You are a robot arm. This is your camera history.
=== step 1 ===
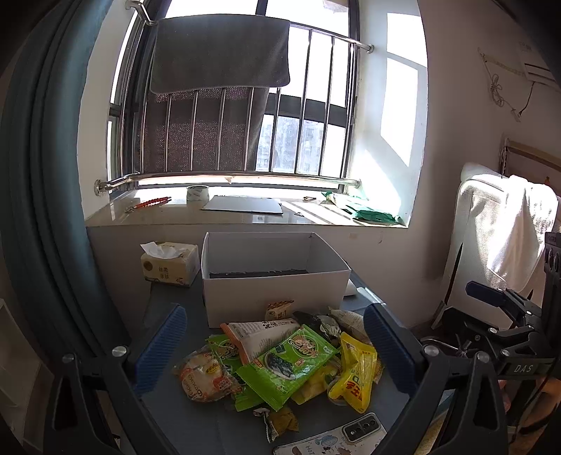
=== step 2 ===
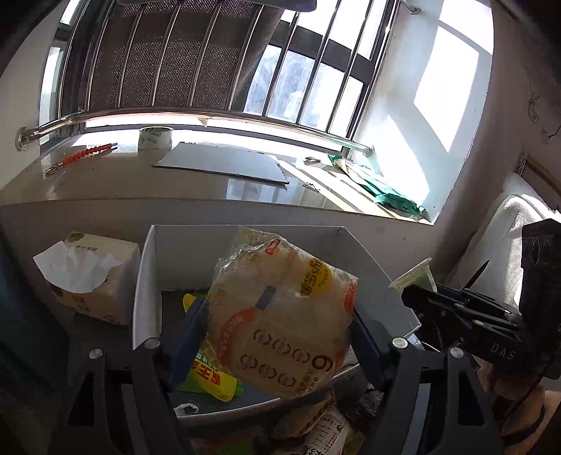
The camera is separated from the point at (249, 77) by 0.550 m.
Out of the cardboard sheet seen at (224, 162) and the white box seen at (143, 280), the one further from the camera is the cardboard sheet.
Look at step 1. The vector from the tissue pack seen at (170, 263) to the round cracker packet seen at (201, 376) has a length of 0.294 m.
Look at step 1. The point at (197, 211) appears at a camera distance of 0.683 m.
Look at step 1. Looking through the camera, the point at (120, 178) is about 0.739 m away.
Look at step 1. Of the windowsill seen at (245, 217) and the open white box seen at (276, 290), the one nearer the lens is the open white box.
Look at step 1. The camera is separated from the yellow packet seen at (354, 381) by 0.238 m.
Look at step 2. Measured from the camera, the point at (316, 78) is 0.590 m away.
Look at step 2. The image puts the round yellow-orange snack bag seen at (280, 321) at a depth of 0.094 m.
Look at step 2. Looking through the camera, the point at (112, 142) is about 0.438 m away.
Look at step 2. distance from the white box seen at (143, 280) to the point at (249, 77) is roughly 0.691 m
